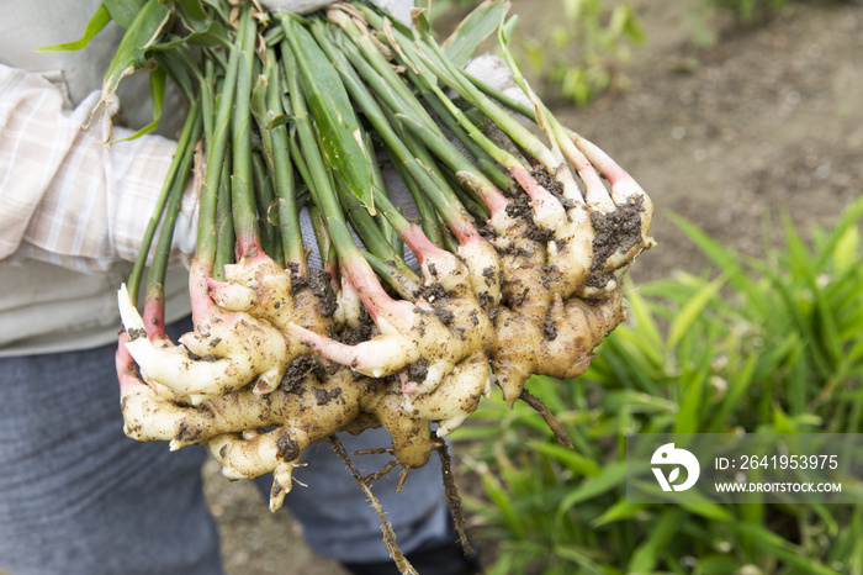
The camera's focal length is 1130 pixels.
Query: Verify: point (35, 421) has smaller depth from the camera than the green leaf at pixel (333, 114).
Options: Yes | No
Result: No
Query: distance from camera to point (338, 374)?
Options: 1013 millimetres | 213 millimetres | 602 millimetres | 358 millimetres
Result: 602 millimetres
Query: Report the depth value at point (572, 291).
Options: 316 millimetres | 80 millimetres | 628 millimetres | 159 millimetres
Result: 628 millimetres
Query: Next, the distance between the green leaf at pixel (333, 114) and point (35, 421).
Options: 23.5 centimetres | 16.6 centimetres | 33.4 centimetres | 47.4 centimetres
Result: 33.4 centimetres
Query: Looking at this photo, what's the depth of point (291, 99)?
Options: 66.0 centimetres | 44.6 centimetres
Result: 66.0 centimetres
